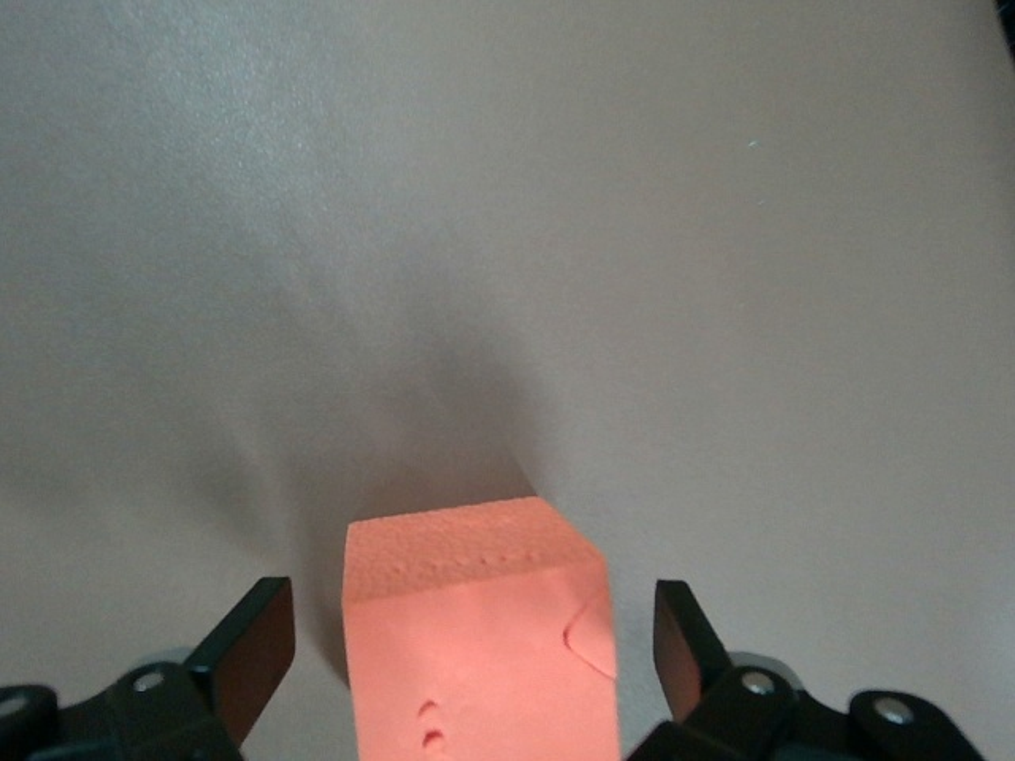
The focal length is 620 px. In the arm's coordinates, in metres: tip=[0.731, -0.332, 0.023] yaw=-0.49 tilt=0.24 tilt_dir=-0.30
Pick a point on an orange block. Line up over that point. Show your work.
Orange block: at (481, 650)
Going straight down, the gripper lands at: (473, 619)
Gap right in the picture ≈ -0.004 m
Gap up in the picture ≈ 0.005 m, after correcting for the viewing angle (in raw pixels, the point is below the landing spot)
Picture right, in the arm's axes = (cos(yaw), sin(yaw)) = (cos(-0.49), sin(-0.49)) = (0.882, -0.471)
Picture up, in the arm's axes = (-sin(yaw), cos(yaw)) = (0.471, 0.882)
Move = gap right · picture right + gap up · picture up = -0.004 · (0.882, -0.471) + 0.005 · (0.471, 0.882) = (-0.001, 0.006) m
Target = tip + move = (0.731, -0.332) + (-0.001, 0.006) = (0.730, -0.326) m
Distance to move = √((-0.001)² + 0.006²) = 0.006 m
Lined up before moving (within 0.02 m)? 0.006 < 0.02, so yes
